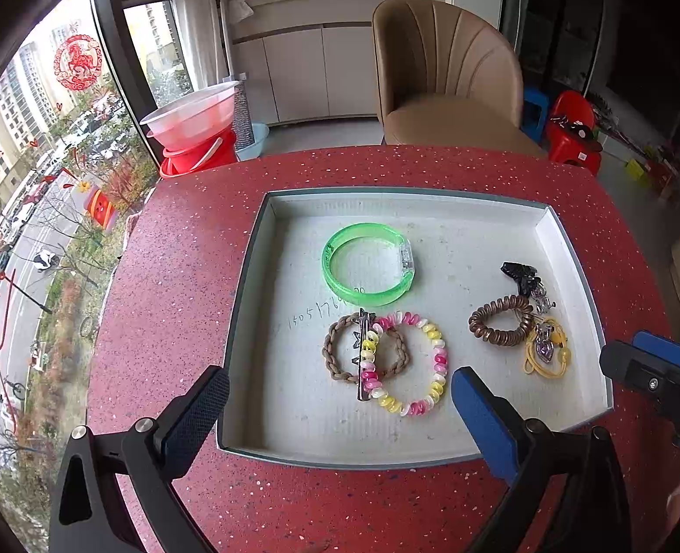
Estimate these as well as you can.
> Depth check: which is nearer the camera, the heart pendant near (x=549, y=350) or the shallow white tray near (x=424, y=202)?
the heart pendant
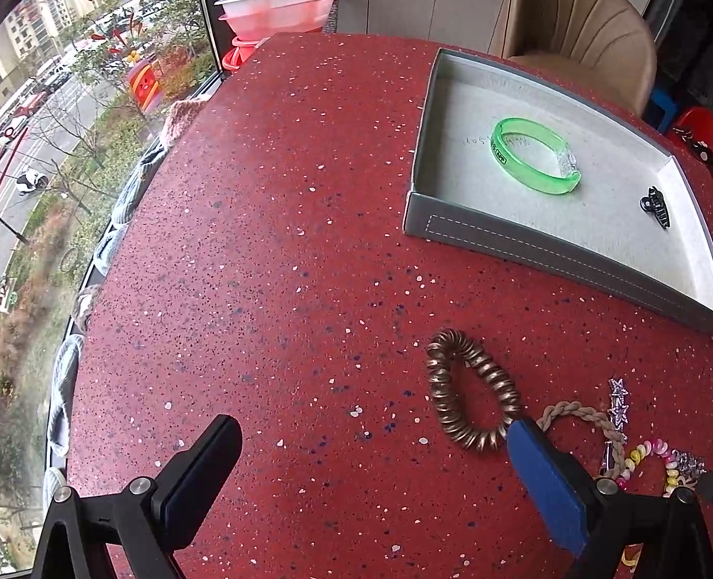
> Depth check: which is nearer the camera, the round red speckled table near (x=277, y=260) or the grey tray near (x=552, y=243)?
the grey tray
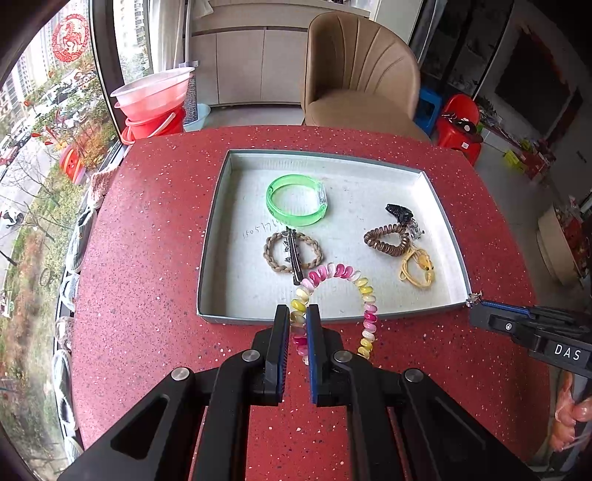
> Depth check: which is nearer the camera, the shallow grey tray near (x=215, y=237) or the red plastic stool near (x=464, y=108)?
the shallow grey tray
